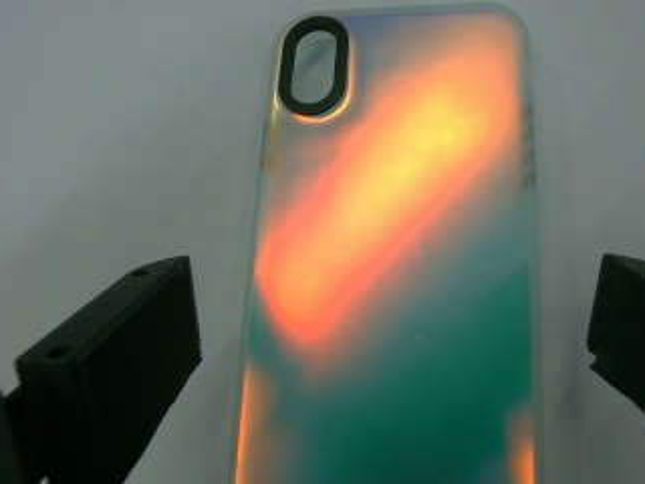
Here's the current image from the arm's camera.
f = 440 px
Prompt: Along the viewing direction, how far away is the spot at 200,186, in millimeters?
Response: about 141 mm

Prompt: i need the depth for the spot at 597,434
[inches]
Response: about 4.1 in

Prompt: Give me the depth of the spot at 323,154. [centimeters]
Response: about 13.1 cm

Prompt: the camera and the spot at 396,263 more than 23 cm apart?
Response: no

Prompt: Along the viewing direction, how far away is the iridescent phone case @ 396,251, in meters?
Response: about 0.103 m

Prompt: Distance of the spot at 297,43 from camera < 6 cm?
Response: no

